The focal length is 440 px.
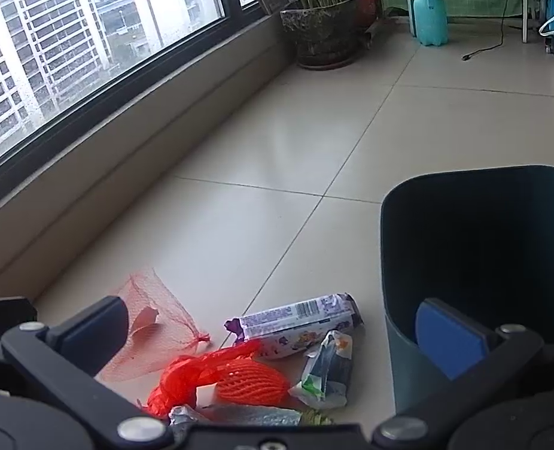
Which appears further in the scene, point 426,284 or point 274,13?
point 274,13

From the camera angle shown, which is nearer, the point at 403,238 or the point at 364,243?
the point at 403,238

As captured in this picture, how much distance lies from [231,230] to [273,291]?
0.658 ft

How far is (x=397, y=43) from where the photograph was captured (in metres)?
1.534

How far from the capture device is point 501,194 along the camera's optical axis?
0.412m

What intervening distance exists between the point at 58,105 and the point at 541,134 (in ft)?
3.743

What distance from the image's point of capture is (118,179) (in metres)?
1.010

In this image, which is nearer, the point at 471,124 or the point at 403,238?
the point at 403,238

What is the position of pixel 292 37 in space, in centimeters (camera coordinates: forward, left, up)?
(144.6, -5.5, 64.4)

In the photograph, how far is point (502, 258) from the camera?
44.9cm

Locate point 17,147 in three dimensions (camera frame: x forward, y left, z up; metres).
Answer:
(0.817, 0.550, 0.156)

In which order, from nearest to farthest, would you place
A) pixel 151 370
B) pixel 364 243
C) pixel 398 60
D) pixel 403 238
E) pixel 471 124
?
pixel 403 238 < pixel 151 370 < pixel 364 243 < pixel 471 124 < pixel 398 60

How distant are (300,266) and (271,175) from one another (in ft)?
1.023

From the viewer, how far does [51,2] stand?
0.862m

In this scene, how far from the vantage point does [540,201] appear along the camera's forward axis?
0.406 meters

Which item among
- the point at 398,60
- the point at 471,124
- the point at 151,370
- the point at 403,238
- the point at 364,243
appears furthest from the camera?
the point at 398,60

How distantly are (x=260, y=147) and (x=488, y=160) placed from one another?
55.7 centimetres

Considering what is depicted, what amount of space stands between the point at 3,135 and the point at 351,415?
868 mm

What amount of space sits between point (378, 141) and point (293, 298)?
0.491 m

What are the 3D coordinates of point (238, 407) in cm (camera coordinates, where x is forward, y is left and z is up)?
(54.6, 5.0, -23.9)

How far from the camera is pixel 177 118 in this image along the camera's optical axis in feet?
3.748

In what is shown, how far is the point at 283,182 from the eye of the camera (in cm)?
97.8

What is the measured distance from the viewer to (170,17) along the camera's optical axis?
119.3cm
